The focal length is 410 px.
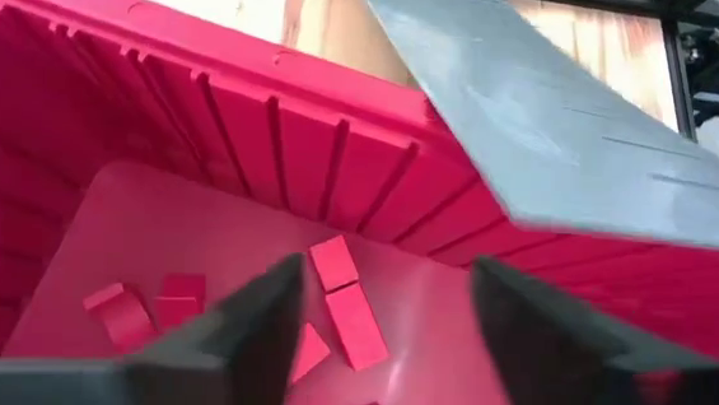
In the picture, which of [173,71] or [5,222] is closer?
[173,71]

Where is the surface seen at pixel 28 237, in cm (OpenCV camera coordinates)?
(-23.7, 2.5, 28.7)

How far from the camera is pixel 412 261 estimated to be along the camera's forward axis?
1.180ft

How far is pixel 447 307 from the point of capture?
0.354 metres

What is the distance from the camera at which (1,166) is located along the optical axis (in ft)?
0.811

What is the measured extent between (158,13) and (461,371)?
324 millimetres

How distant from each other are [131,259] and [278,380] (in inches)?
11.56

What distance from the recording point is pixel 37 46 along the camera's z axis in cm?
19.6

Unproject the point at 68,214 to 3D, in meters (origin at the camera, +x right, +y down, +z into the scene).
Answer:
(-0.232, 0.010, 0.321)

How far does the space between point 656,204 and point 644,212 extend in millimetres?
13

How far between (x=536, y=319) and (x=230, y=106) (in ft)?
0.524

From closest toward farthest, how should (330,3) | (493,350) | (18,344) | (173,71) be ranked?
(493,350), (173,71), (18,344), (330,3)

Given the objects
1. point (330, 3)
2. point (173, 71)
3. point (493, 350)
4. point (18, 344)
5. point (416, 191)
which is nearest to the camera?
point (493, 350)

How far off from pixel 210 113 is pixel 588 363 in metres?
0.188

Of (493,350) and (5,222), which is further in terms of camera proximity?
(5,222)

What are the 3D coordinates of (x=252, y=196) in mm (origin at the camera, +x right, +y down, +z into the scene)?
(-88, -5, 338)

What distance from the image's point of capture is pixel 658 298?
27.4 centimetres

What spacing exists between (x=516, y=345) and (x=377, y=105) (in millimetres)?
115

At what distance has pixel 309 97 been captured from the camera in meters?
0.174

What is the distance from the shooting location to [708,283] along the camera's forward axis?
224 millimetres

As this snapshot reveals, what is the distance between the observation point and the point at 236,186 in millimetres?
320

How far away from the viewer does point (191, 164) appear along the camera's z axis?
29.9 centimetres

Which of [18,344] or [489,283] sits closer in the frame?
[489,283]
